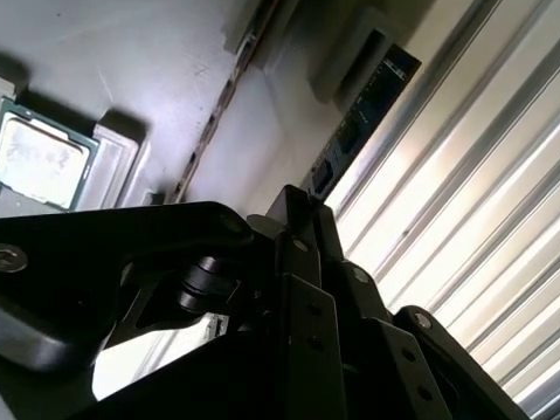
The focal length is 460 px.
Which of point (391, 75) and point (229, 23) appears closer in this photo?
point (391, 75)

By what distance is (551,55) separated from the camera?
0.187m

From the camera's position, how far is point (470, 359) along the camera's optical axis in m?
0.106

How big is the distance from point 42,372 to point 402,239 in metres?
0.188

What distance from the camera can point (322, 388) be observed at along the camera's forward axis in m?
0.070

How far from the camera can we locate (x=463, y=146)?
205mm

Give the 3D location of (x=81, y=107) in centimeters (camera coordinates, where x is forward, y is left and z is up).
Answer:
(18.4, 7.8, 4.0)

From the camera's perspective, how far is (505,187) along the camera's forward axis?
0.710 ft

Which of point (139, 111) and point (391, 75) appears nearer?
point (391, 75)

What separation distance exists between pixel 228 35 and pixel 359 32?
0.048m

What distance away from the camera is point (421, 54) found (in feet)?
0.610

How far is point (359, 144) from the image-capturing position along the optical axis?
139mm

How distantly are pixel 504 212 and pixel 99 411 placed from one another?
0.211 m

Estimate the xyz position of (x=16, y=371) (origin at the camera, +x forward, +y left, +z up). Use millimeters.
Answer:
(67, 39, -24)

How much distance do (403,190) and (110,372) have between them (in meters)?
0.196

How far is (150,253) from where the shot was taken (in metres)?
0.091

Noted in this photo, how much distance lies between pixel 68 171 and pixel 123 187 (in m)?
0.022

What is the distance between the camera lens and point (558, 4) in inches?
7.02

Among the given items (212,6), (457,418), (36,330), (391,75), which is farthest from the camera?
(212,6)

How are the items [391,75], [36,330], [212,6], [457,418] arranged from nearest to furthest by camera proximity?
[36,330] → [457,418] → [391,75] → [212,6]

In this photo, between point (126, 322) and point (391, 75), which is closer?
point (126, 322)

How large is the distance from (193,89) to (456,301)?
175 mm

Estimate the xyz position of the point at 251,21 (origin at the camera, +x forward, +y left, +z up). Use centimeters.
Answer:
(16.0, 1.0, 6.4)
